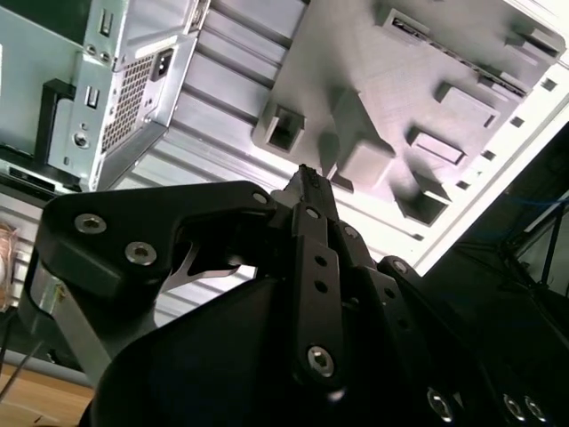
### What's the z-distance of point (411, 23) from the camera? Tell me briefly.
I'd say 10.9 inches.

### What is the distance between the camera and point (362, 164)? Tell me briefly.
Approximately 8.6 inches.

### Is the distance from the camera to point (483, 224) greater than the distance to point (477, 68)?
Yes

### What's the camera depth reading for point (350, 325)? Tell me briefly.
Point (350, 325) sits about 3.6 inches away.

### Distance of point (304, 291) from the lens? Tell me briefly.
That's 3.2 inches.

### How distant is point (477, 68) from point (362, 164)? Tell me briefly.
The distance is about 6.5 inches.

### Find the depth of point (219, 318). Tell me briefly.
2.9 inches from the camera.

